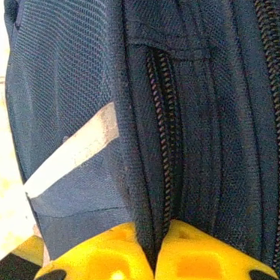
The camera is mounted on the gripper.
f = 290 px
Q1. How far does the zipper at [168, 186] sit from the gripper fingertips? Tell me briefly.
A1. 0.9 inches, roughly.

